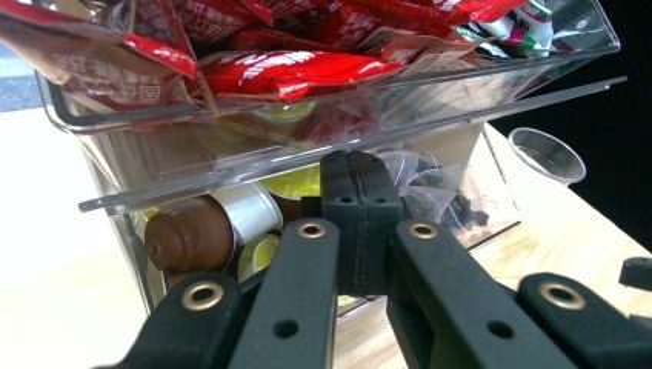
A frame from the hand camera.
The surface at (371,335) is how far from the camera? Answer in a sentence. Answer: Its depth is about 25.4 centimetres.
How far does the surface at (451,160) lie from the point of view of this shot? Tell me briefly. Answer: Close to 28.5 centimetres.
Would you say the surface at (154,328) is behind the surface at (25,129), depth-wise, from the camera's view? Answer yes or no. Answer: no
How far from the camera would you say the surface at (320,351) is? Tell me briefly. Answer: Roughly 4.7 centimetres.
